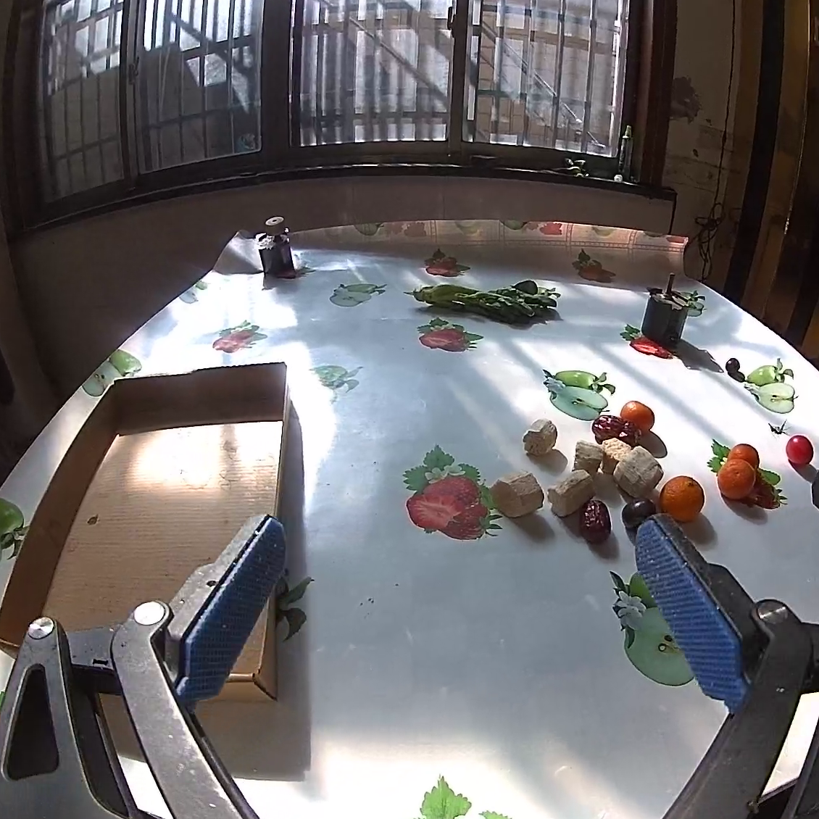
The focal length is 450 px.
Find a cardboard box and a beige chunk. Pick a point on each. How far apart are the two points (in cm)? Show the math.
Cardboard box: pixel (171, 462), depth ≈ 31.8 cm
Beige chunk: pixel (517, 495), depth ≈ 29.1 cm
Gap across the image ≈ 28.4 cm
Depth gap = 31.8 − 29.1 = 2.7 cm
Total distance = √(gap across the image² + depth gap²) = √(28.4² + 2.7²) = 28.5 cm
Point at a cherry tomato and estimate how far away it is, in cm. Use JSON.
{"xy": [799, 449], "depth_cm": 34.0}
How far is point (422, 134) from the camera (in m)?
1.33
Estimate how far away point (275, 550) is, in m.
0.10
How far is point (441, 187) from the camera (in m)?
1.28
